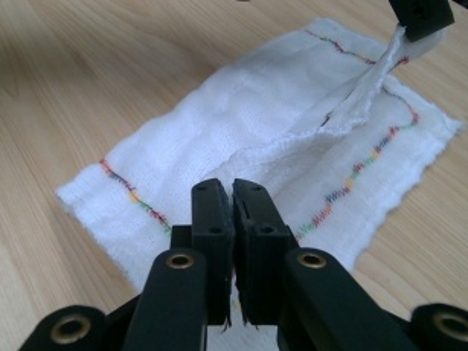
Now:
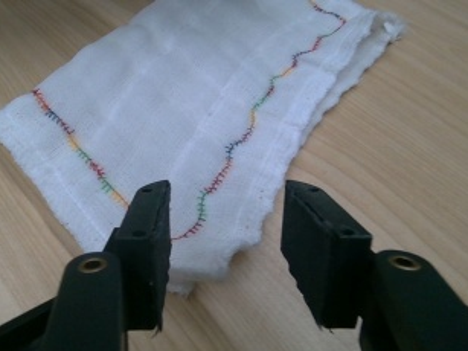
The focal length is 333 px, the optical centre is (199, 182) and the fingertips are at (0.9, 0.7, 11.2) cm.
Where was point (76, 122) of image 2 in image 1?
[138, 180]
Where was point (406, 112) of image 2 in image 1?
out of view
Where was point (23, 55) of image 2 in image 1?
[91, 118]
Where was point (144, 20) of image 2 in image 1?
[205, 88]
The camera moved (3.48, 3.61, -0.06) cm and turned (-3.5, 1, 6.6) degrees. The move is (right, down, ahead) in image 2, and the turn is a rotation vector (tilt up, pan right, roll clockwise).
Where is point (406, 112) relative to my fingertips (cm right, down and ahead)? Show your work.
In image 1: out of view, so can't triangulate
Depth ≈ 21.6 cm
Right of the camera ≈ 13.6 cm
Down from the camera ≈ -4.6 cm
Offset = (right, down, depth) - fingertips = (13.6, -4.6, 21.6) - (0.9, 0.7, 11.2) = (12.7, -5.3, 10.4) cm
If I closed now, would that point be between the fingertips? no
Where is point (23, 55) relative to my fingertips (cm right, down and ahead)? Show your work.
In image 1: (91, 118)
Lens distortion: small
Corrected for the turn = (91, 118) rotated by (3.5, -1, -6.6) degrees = (75, 110)
Parallax in y = 110 - 55 = 55 px
Pixels from centre = 110 - 182 = -72 px
Depth = (focal length * move down - pixels from centre * move ahead) / parallax = (333 * 3.61 - (-72) * (-0.06)) / 55 = (1202.13 - 4.32) / 55 = 1197.81 / 55 = 21.8 cm
Right of the camera = (x - centre x) * depth / focal length = (23 - 199) * 21.8 / 333 = -11.5 cm
Down from the camera = (y - centre y) * depth / focal length = (55 - 182) * 21.8 / 333 = -8.3 cm
Offset = (right, down, depth) - fingertips = (-11.5, -8.3, 21.8) - (0.9, 0.7, 11.2) = (-12.4, -9.0, 10.6) cm
If I closed now, would that point be between the fingertips? no
